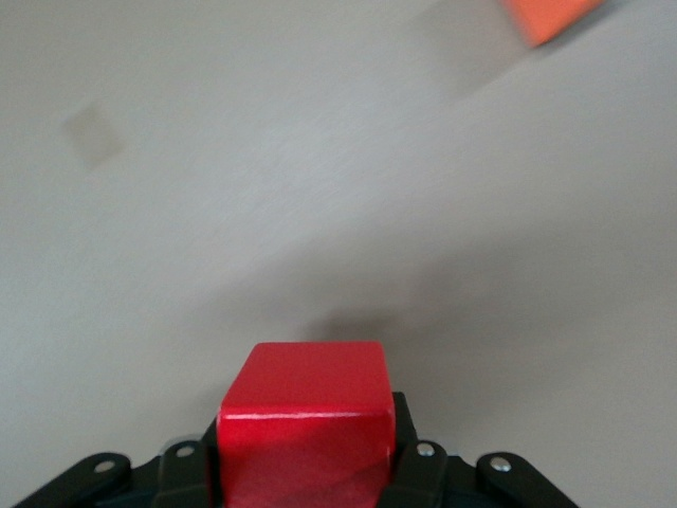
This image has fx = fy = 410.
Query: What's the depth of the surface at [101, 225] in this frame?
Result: 221 millimeters
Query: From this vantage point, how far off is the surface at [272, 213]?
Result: 221 millimeters
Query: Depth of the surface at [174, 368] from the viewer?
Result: 229 millimeters
